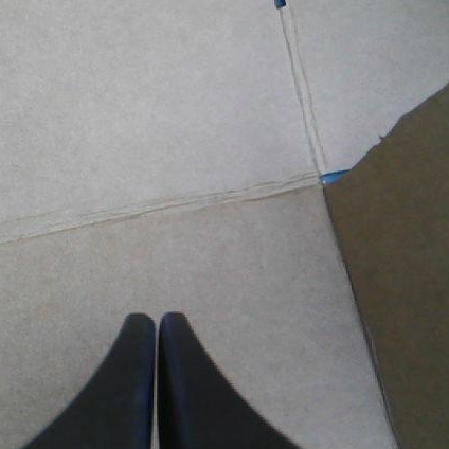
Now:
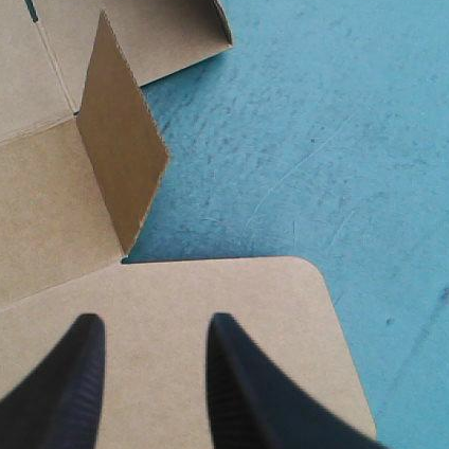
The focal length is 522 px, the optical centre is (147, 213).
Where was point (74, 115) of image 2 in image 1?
[320, 180]
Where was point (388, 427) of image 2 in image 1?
out of view
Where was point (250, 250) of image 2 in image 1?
out of view
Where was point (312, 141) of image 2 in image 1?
out of view
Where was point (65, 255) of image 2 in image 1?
hidden
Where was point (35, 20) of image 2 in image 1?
[278, 6]
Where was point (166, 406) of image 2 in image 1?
out of view
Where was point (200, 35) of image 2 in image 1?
out of view
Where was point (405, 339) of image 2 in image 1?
out of view
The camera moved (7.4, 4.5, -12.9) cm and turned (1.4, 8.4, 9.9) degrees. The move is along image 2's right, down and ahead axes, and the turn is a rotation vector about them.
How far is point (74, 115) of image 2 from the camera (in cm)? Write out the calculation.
In image 1: (320, 180)
Lens distortion: small
Corrected for the turn = (320, 180) rotated by (-1.4, -8.4, -9.9) degrees = (232, 172)
Shift in x = 232 − 74 = 158 px
Pixels from centre = 232 − 147 = 85 px
Depth = (focal length × move right − pixels from centre × move ahead) / shift = (522 × 7.4 − 85 × (-12.9)) / 158 = (3862.8 − (-1096.5)) / 158 = 4959.3 / 158 = 31.4 cm
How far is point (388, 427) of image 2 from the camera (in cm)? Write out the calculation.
In image 1: out of view, so can't triangulate
Depth by eye ≈ 30.7 cm
